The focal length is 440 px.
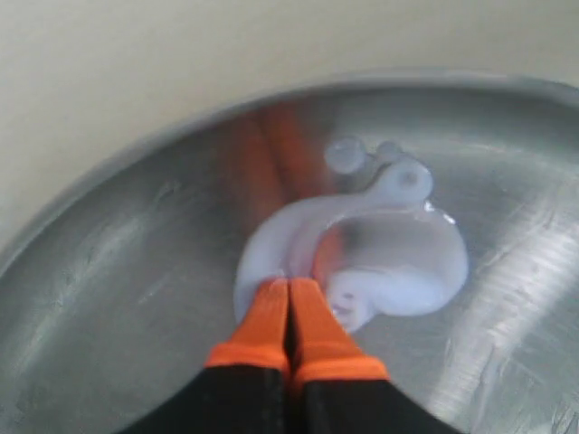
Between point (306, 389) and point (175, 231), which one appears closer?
point (306, 389)

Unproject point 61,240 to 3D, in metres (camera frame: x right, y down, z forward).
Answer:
(-0.056, 0.011, 0.111)

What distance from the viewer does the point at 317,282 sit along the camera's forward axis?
0.388 feet

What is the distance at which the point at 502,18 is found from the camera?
10.4cm

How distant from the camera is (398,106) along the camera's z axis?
0.105 m

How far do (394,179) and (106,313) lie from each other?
0.082m

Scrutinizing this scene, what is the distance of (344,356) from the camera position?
8.1 centimetres

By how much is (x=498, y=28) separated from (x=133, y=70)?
0.286ft

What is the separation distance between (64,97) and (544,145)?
11.8 cm

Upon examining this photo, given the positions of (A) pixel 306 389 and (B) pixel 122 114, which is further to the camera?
(B) pixel 122 114

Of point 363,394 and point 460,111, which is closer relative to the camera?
point 363,394

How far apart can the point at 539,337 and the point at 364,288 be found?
5.0 cm

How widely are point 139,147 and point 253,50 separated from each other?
36 millimetres

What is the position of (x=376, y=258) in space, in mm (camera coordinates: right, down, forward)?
(23, 16, 116)

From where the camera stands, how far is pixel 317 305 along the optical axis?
100mm

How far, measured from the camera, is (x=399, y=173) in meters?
0.110

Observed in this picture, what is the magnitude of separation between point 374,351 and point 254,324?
0.049m

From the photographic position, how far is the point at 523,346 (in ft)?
0.403

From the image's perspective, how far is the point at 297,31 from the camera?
0.348 ft

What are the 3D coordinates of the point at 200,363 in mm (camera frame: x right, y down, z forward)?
(-23, 45, 120)

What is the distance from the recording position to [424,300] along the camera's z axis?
120 mm
